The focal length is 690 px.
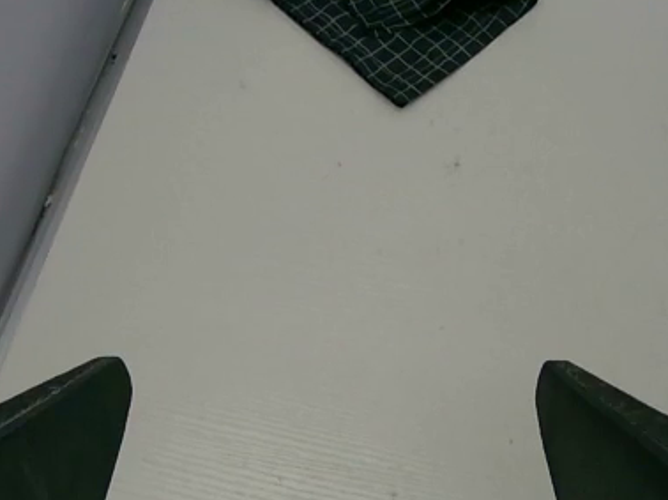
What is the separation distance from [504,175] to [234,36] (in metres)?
0.259

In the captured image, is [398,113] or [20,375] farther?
[398,113]

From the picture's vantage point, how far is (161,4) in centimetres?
61.8

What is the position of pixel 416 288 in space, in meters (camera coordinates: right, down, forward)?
(0.060, 0.029, 0.501)

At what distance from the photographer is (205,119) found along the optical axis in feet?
1.849

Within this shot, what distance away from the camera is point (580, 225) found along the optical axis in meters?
0.536

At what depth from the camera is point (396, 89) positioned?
0.582 m

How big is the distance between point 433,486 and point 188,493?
0.156 meters

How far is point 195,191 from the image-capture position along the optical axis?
0.532 meters

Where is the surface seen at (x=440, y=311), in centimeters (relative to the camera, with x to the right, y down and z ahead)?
(7.7, 4.5, 49.3)

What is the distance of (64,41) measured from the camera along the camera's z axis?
0.575 m

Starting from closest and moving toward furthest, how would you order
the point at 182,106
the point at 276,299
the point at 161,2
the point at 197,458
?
1. the point at 197,458
2. the point at 276,299
3. the point at 182,106
4. the point at 161,2

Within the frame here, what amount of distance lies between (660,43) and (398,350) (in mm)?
396

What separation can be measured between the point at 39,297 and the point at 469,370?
0.304m

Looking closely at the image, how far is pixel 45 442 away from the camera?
0.110 metres

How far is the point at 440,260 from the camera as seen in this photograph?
514 millimetres

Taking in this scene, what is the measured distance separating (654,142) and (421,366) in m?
0.292

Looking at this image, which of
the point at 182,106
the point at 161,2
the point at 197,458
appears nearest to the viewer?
the point at 197,458

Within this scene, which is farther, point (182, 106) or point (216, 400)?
point (182, 106)

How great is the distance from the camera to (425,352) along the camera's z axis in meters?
0.477

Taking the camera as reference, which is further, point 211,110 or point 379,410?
point 211,110

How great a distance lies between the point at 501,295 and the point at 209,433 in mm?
228

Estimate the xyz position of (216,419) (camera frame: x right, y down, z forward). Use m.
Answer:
(-0.077, 0.112, 0.451)
